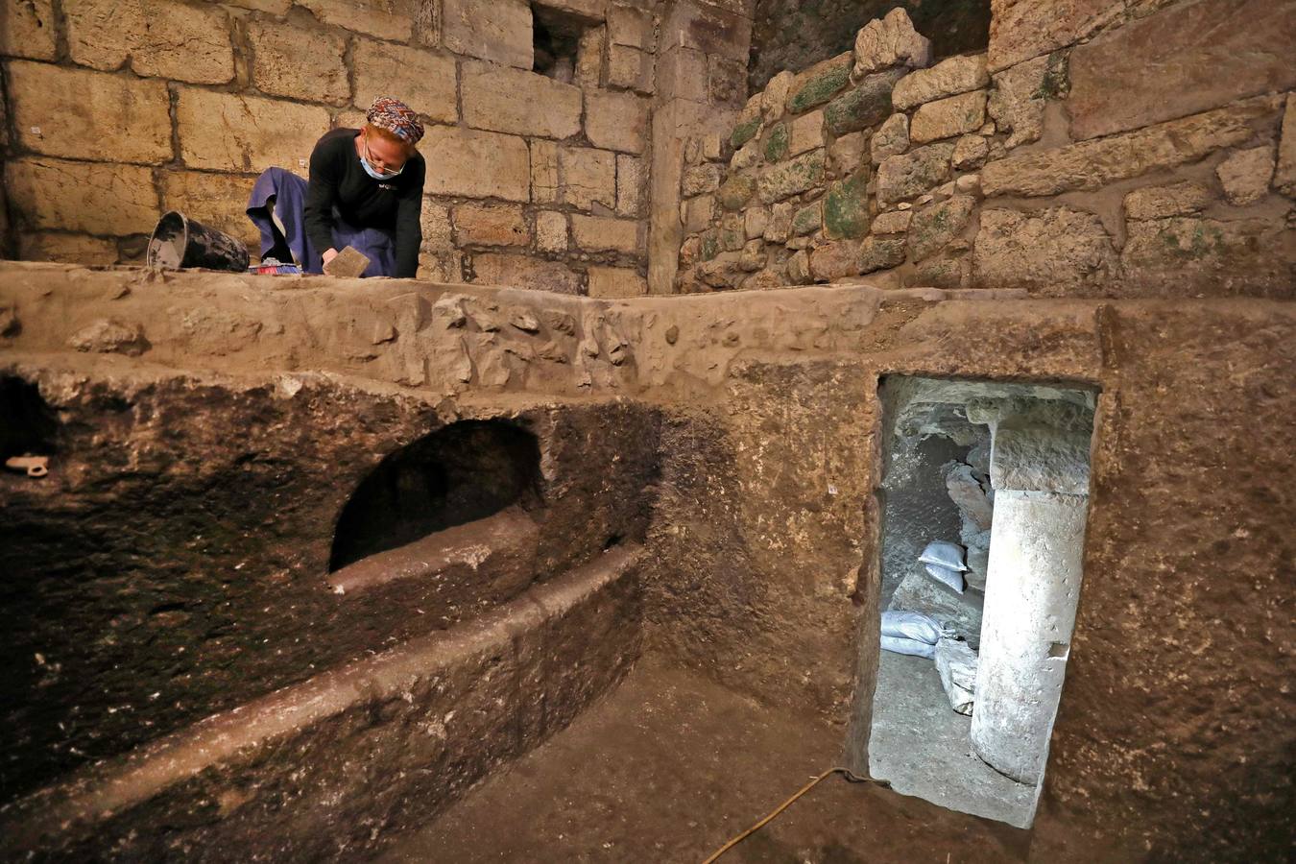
how far away is the black plastic bucket at pixel column 193, row 247 from the large ashlar stone at pixel column 1126, row 153
Answer in a sentence.
Answer:
That's roughly 3.07 metres.
Camera-to-large ashlar stone at pixel column 1126, row 153 range? Tell me briefly.
Answer:
Estimated at 2.46 metres.
What is the length of the small stone fragment at pixel column 1166, row 201 at its widest or tallest, whichever is longer? Tell me briefly.
Answer:
Approximately 0.27 metres.
I'm curious how long the large ashlar stone at pixel column 1126, row 153 is. Answer in a sentence.
Answer:
I'd say 1.03 metres.
Please, the length of the black plastic bucket? Tell me briefly.
Answer:
Looks like 0.32 metres.
